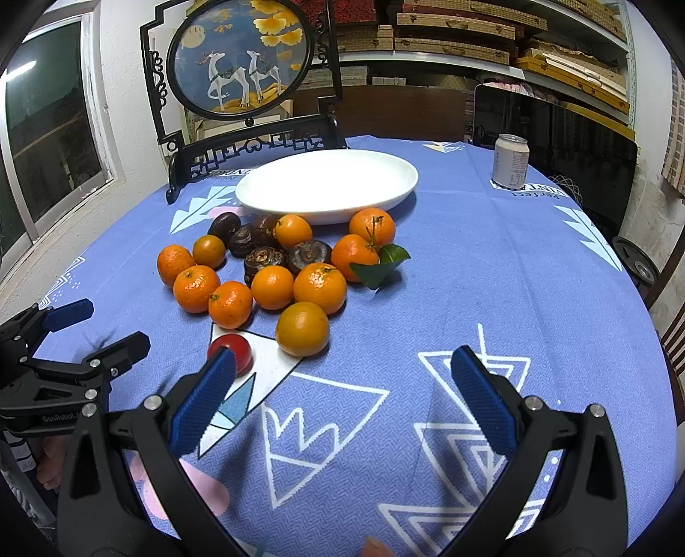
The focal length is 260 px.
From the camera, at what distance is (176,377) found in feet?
0.53

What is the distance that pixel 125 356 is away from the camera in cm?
10.8

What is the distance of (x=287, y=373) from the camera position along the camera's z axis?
0.546 ft

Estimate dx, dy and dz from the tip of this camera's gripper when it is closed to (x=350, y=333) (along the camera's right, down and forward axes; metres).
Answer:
(0.005, 0.009, 0.059)

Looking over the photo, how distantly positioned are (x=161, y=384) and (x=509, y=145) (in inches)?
21.20

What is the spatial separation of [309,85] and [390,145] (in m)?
0.85

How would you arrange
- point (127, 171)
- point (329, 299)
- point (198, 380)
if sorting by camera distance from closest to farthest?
point (198, 380) < point (329, 299) < point (127, 171)

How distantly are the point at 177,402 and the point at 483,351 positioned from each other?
0.599 ft

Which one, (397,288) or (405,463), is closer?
(405,463)

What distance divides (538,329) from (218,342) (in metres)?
0.24

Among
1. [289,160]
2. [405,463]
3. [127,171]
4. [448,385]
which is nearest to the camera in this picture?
[405,463]

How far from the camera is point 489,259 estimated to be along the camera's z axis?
0.786 ft

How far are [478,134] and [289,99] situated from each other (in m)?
0.90

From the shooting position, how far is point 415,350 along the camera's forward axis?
0.17m

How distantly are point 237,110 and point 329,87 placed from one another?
0.83 metres

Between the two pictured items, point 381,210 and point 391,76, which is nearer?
point 381,210

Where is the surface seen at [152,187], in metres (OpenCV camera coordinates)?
(-1.068, -0.477, 1.139)

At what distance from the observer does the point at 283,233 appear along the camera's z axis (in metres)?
0.24

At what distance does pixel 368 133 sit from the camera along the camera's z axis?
3.674ft

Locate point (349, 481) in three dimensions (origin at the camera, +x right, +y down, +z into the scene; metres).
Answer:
(0.003, 0.112, 0.108)

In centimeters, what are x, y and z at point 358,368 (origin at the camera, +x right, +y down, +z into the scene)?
(1.1, 6.4, 16.7)

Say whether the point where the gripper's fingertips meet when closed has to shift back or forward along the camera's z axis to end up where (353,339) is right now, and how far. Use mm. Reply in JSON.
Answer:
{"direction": "forward", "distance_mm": 55}

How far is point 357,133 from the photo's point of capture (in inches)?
44.75

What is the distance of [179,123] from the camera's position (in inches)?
45.86

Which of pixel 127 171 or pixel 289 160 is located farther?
pixel 127 171

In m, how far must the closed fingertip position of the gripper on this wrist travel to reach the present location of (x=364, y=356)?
0.05

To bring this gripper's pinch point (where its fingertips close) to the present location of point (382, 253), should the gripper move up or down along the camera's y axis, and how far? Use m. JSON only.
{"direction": "up", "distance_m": 0.053}
